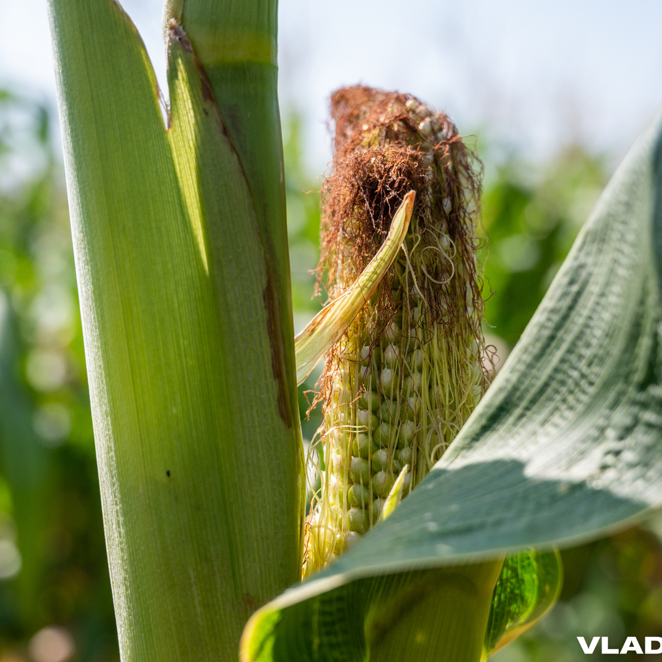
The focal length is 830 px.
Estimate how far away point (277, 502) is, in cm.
18.3
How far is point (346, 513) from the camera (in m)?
0.218
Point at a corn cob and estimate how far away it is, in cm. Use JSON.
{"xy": [403, 318], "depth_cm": 22.4}
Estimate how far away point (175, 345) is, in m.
0.180
